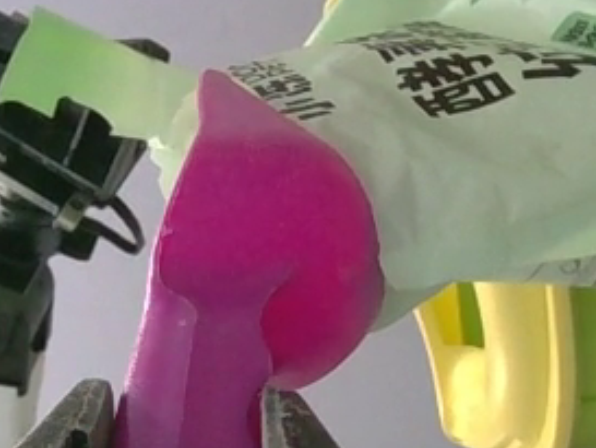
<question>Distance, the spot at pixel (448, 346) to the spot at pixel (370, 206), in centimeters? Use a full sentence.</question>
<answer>The straight-line distance between the spot at pixel (448, 346) and the spot at pixel (370, 206) is 45.2 centimeters.</answer>
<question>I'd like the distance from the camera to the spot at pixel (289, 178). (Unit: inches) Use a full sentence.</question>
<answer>From the viewpoint of this photo, the spot at pixel (289, 178) is 7.3 inches away.</answer>
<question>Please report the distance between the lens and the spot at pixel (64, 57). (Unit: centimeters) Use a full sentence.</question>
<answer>The spot at pixel (64, 57) is at a depth of 40.1 centimeters.</answer>
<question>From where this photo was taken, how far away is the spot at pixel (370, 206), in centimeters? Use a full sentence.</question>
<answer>The depth of the spot at pixel (370, 206) is 19.4 centimeters.</answer>
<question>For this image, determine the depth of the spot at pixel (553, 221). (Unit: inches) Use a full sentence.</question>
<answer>The camera is separated from the spot at pixel (553, 221) by 8.7 inches.</answer>
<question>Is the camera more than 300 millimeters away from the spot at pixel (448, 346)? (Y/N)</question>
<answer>Y.</answer>
